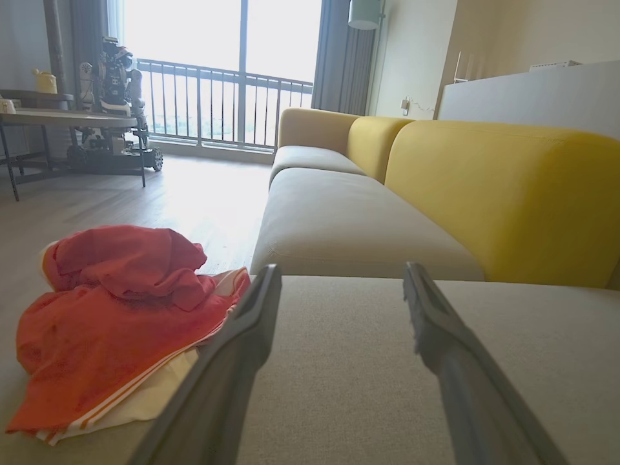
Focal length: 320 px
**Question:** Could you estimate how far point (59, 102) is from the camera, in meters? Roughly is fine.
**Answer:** ~2.30 m.

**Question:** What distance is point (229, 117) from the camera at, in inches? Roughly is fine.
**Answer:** ~139 in.

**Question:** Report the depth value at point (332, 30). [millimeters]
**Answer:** ~3095 mm.

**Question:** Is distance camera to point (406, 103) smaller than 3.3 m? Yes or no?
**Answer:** Yes.

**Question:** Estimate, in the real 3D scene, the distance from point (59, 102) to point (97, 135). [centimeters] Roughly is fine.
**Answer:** ~31 cm.

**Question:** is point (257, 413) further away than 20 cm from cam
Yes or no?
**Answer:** Yes.

